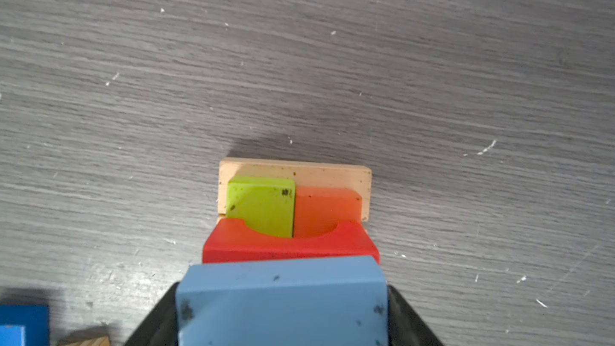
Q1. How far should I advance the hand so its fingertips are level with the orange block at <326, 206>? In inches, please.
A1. 1.5in.

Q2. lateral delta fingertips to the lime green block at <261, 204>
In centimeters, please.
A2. 1.3cm left.

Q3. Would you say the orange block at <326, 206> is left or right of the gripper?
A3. Right.

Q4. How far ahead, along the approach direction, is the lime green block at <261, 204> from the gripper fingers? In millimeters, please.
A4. 38mm.

